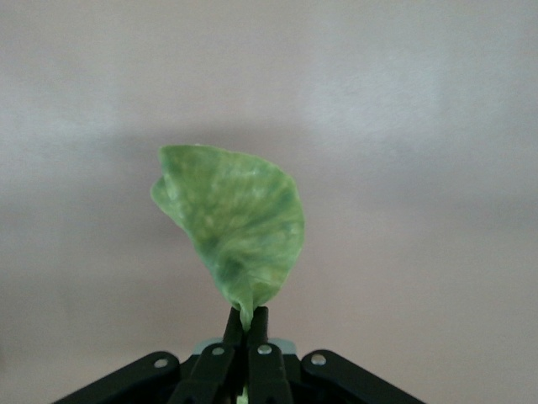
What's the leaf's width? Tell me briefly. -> Width-wise, the leaf comes in at 65 millimeters.
